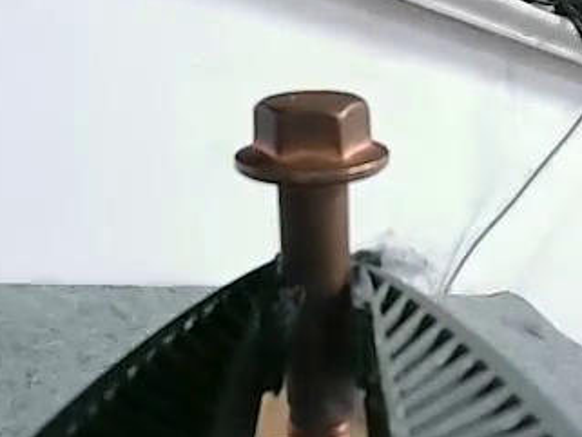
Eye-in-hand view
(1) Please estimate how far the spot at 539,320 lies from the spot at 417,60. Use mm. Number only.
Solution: 373
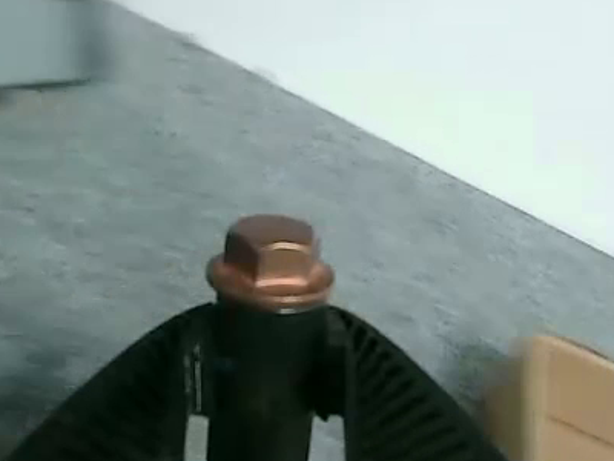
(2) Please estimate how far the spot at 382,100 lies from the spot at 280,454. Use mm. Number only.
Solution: 371
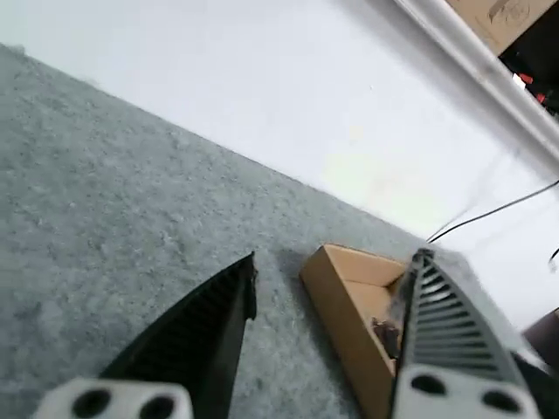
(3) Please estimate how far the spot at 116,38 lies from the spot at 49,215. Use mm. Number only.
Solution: 213
